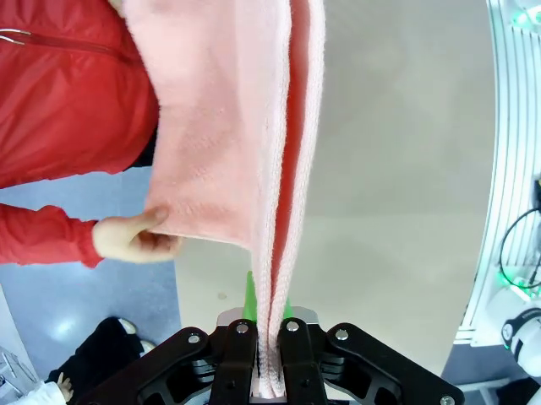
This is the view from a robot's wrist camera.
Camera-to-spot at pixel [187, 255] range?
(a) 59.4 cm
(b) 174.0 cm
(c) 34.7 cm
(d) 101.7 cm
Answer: a
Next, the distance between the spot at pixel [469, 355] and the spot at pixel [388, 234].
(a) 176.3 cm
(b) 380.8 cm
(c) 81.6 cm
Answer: a
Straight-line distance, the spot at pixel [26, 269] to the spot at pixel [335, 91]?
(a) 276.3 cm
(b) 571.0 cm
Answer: a
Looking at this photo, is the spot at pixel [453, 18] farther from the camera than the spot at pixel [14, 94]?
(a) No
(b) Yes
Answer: b
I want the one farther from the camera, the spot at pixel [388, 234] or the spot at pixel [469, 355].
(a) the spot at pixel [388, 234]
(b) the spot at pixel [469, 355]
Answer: b
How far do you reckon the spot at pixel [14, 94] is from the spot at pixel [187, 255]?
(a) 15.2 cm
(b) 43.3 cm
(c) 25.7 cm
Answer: b
